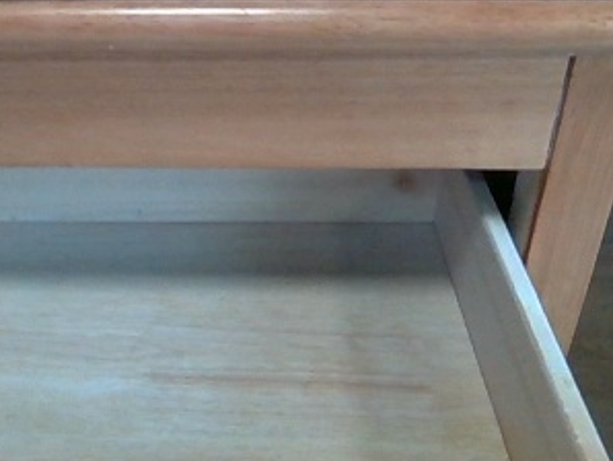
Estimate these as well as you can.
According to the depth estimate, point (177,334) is 452 millimeters from the camera.
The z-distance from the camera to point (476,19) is 341 millimeters.
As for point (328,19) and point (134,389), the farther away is point (134,389).
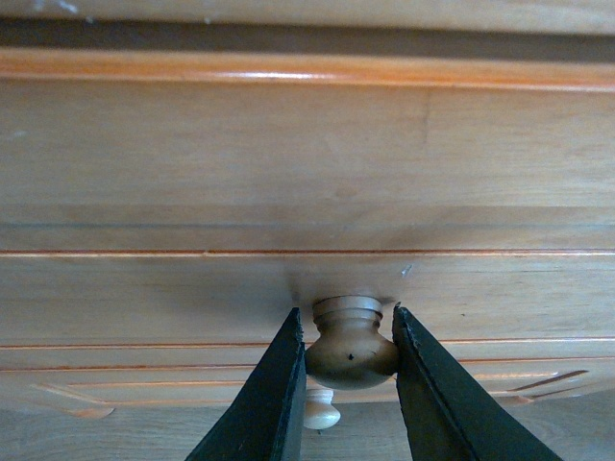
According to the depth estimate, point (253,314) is 99 millimeters from the camera.
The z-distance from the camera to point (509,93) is 43 millimeters.
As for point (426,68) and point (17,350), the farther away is point (17,350).
